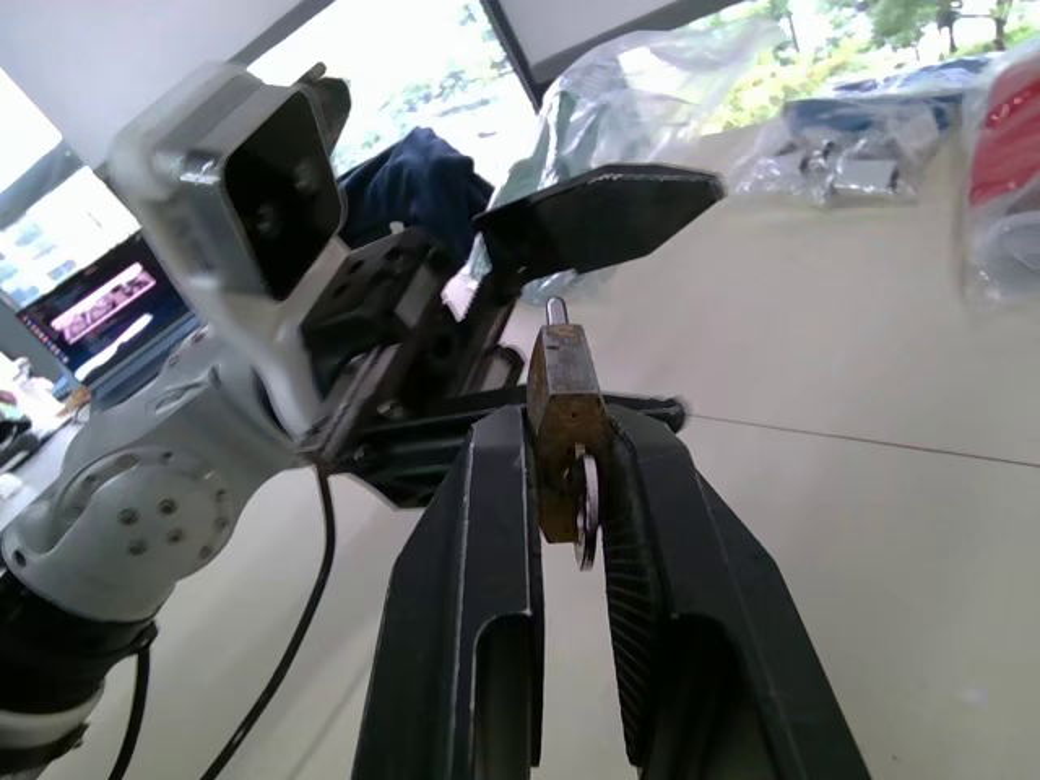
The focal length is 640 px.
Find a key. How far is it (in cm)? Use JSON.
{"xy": [585, 517], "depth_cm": 8.1}
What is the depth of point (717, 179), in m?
0.161
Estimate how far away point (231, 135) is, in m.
0.135
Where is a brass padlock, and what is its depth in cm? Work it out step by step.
Pixel: (561, 426)
Edges: (533, 438), (612, 429)
Span in pixels = √((612 - 533)² + (438 - 429)²) = 80 px
True span ≈ 1.1 cm
Depth = focal length · true span / span in pixels = 640 · 1.1 / 80 = 8.8 cm
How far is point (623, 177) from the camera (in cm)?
16.5
